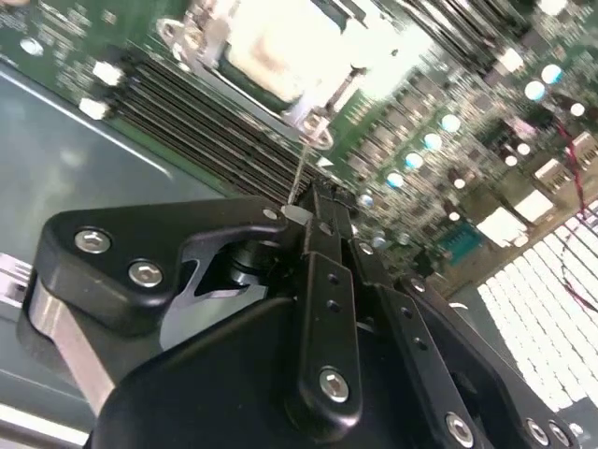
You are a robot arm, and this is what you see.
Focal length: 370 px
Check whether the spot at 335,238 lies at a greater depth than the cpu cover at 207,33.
no
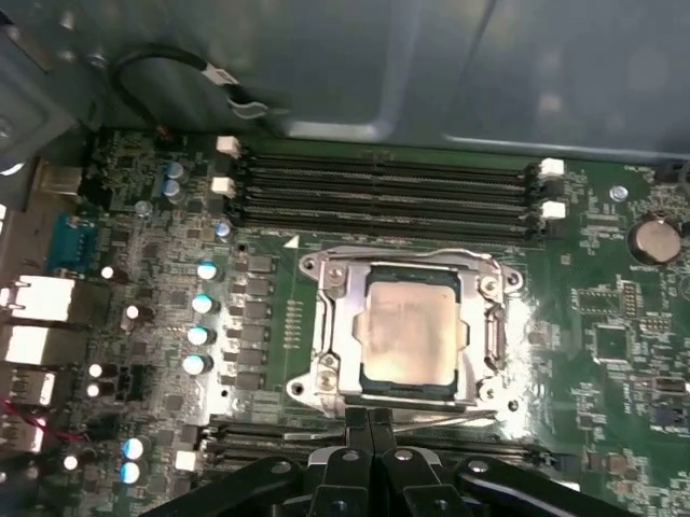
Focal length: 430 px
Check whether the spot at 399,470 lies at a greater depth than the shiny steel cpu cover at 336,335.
no
